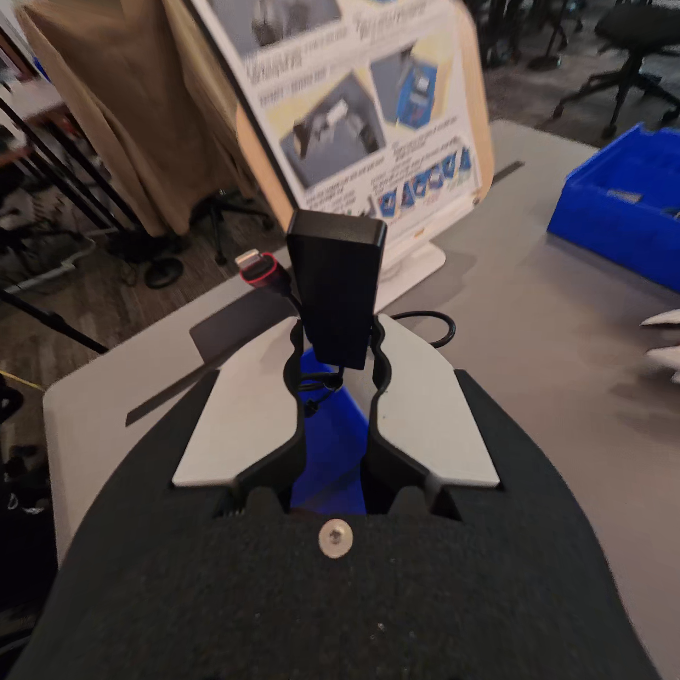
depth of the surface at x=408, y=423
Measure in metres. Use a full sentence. The distance between the lens and the surface at x=408, y=423 is 0.075 metres.
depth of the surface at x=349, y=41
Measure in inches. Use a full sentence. The estimated depth of the surface at x=349, y=41 from the camera is 11.7 inches.
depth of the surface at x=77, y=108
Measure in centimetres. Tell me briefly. The depth of the surface at x=77, y=108 is 98.9 centimetres.
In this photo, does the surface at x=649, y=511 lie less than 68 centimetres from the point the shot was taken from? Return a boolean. True
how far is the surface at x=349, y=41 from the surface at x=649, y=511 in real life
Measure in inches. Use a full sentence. The surface at x=649, y=511 and the surface at x=349, y=41 are 23.5 inches apart.
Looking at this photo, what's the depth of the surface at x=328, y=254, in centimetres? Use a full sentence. The range from the camera to the surface at x=328, y=254 is 10.1 centimetres.
